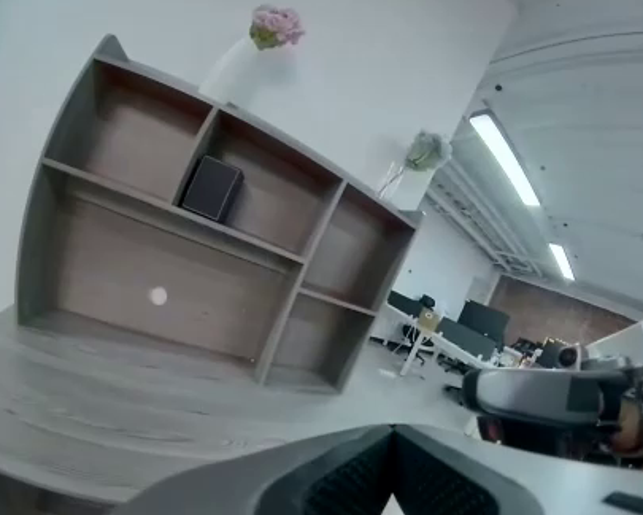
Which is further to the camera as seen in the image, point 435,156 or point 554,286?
point 554,286

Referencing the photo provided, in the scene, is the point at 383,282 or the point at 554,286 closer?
the point at 383,282

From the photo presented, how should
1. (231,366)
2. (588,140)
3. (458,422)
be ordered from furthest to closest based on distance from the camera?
1. (458,422)
2. (588,140)
3. (231,366)

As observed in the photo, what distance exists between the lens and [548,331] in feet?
8.48

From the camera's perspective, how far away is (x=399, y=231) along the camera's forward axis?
0.60 metres

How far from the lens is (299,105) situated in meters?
0.54

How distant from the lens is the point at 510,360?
1381 mm

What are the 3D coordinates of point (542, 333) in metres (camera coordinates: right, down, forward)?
(3.531, 1.088, 2.659)

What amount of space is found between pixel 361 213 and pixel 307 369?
17.16 inches

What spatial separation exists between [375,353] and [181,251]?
2.86m

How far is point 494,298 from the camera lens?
144.10 inches

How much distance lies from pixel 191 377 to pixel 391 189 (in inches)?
24.33

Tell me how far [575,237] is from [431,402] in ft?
8.27

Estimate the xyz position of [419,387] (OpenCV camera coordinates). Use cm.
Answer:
(103.2, 141.0, 219.0)

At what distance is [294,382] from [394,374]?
2279 millimetres

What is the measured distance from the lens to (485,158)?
175.5cm

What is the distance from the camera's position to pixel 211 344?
1.782 ft

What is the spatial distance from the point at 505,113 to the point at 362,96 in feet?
4.65

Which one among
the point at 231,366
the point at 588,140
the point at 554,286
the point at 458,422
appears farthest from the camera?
the point at 554,286

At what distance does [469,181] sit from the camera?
212.5cm

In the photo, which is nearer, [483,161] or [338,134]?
[338,134]

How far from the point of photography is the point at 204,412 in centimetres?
34.2

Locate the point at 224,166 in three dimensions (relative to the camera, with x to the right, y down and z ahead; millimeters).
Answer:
(-179, -168, 449)
